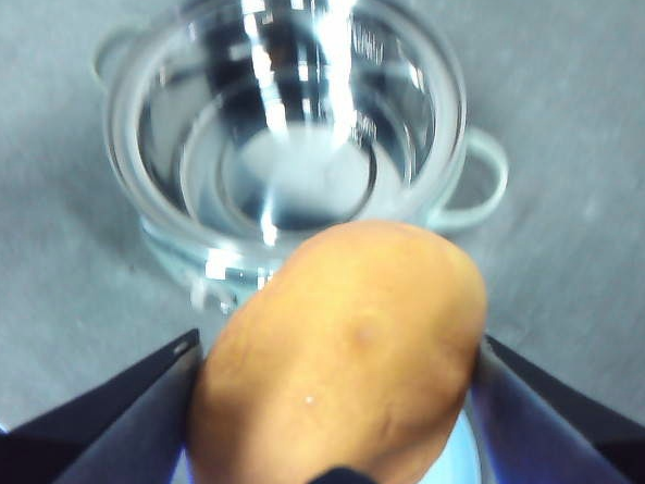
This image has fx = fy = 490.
Prompt: Depth estimate for point [484, 343], please. (in cm) Tell me briefly.
Response: I'd say 13.2 centimeters.

Prompt: How far off is point [9, 129] from point [129, 191]? (in cm) Tell me briefly.
Response: Around 26.8 centimeters.

Prompt: Estimate the camera's range to the potato seen at [342, 364]. (in cm) Tell me briefly.
Response: Approximately 10.6 centimeters.

Prompt: Tell me which of point [129, 191] and point [9, 129] is more distant from the lens. Tell me briefly.
Response: point [9, 129]

